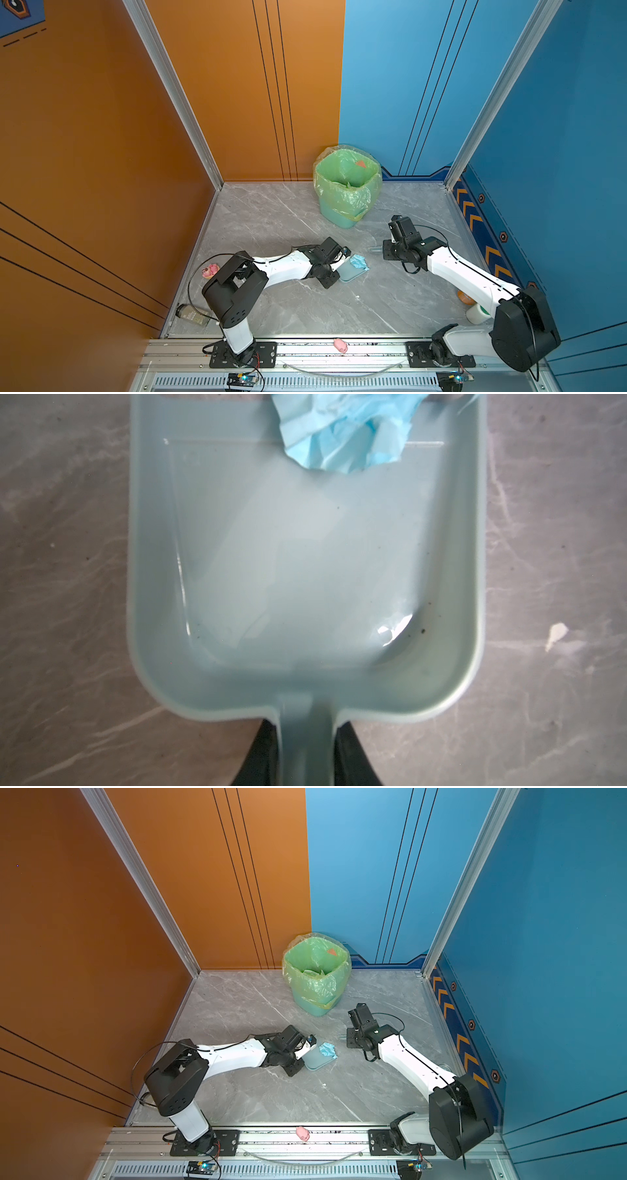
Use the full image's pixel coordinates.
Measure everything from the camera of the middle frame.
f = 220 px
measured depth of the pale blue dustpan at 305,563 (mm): 94
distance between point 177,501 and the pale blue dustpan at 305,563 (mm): 59
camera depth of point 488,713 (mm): 102
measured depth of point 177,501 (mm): 93
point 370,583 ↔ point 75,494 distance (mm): 132
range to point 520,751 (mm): 103
